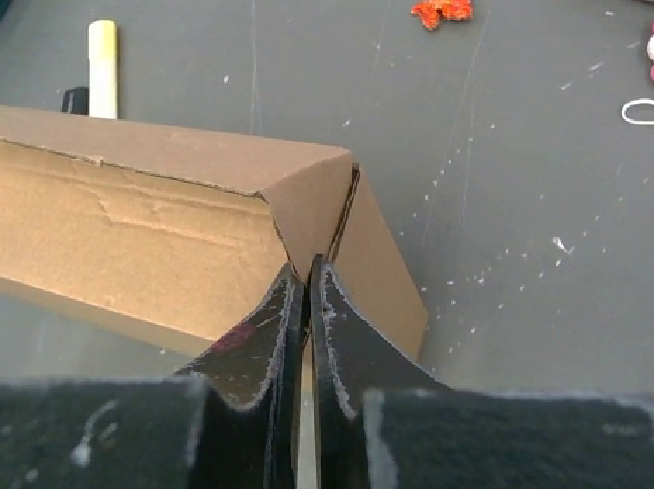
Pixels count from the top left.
Q: After a quarter turn to the left, which edge would the yellow marker located at (103, 31) be closer to, the top or bottom?
A: bottom
Q: Is it true that the part of the box located at (149, 232) is anywhere but the left half of the image?
A: no
Q: Swinging the camera to the left, is the box located at (149, 232) lost from view earlier or later than the middle of the current shot?
A: later
